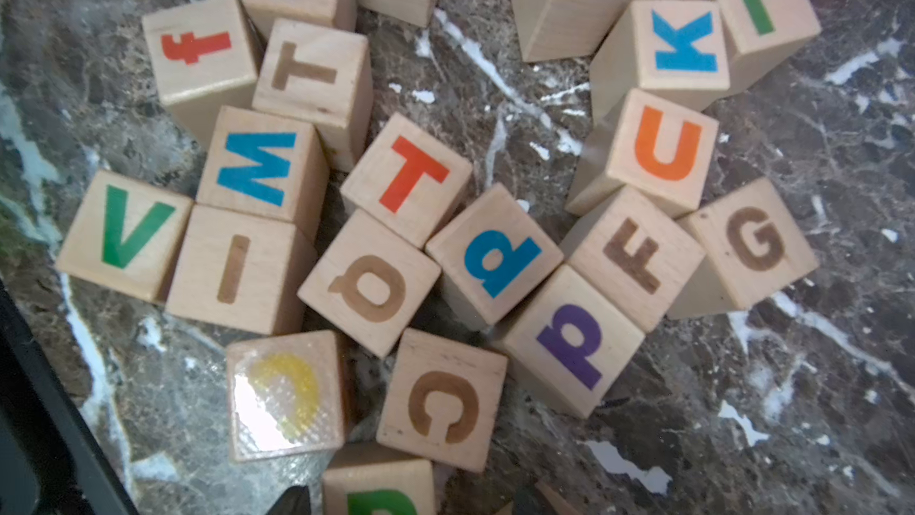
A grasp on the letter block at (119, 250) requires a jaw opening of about 3.1 centimeters.
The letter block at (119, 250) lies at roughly 10.2 centimeters from the camera.
